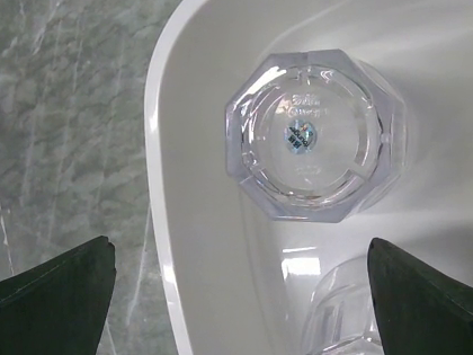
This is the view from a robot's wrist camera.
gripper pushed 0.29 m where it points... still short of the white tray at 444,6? no
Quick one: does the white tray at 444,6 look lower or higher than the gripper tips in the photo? higher
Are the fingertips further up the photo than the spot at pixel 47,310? yes
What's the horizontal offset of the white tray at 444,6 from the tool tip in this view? 3.8 in right
